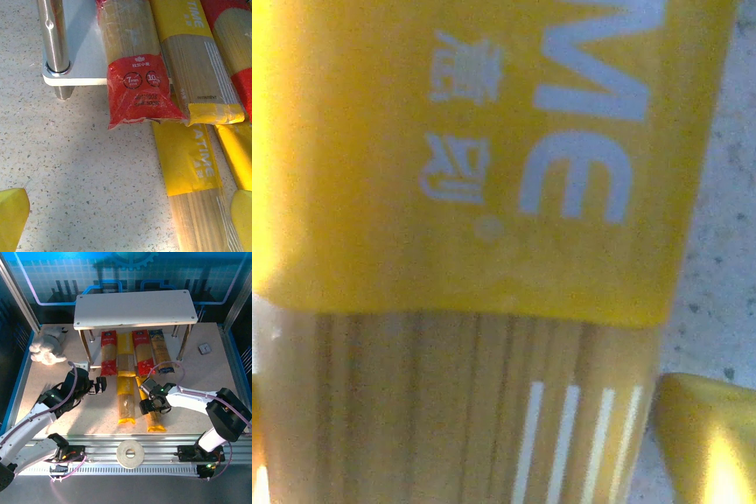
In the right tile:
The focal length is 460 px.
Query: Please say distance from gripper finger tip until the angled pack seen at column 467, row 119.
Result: 5.8 centimeters
